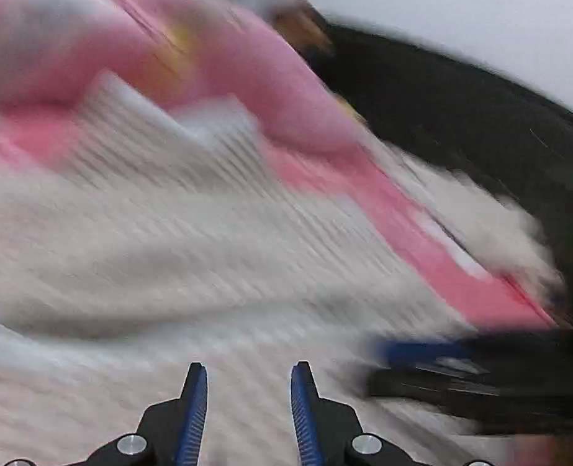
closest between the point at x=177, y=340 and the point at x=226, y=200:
point at x=177, y=340
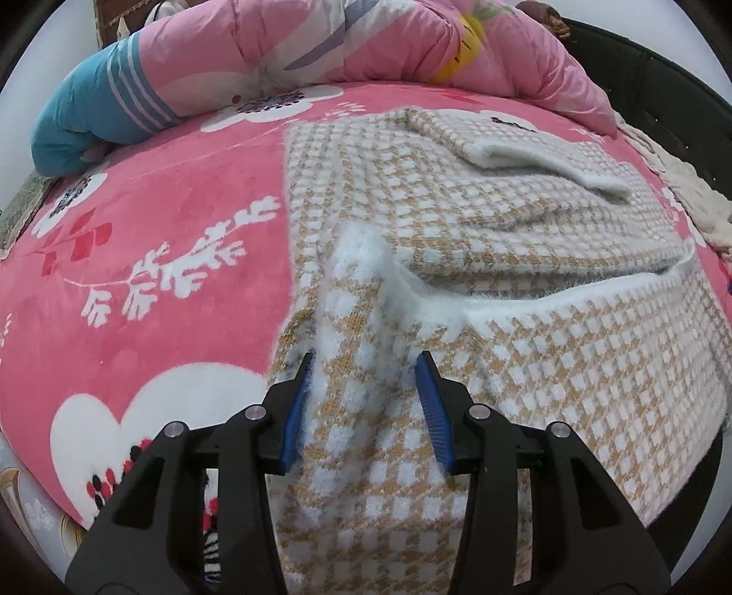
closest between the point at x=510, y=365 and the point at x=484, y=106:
point at x=510, y=365
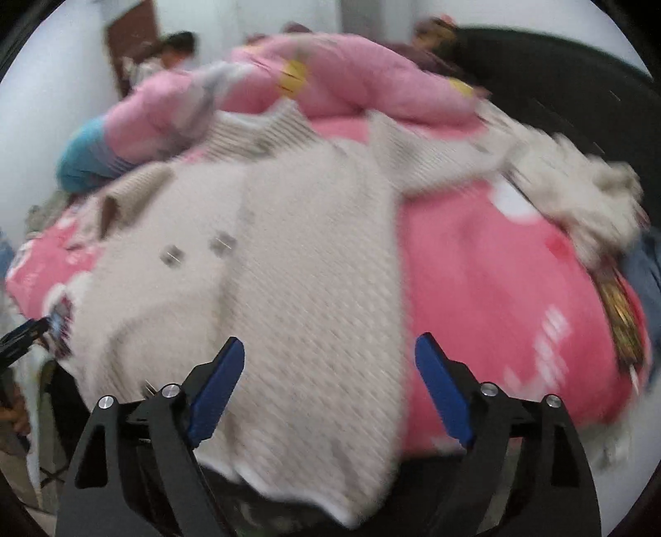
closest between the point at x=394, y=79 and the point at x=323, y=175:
point at x=323, y=175
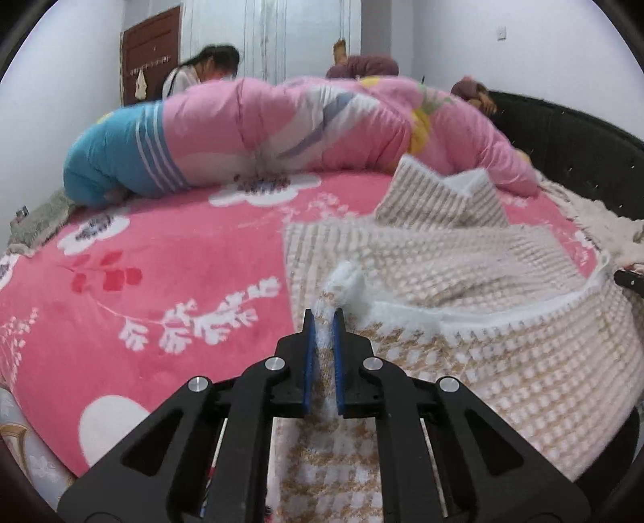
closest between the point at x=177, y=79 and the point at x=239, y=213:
point at x=239, y=213
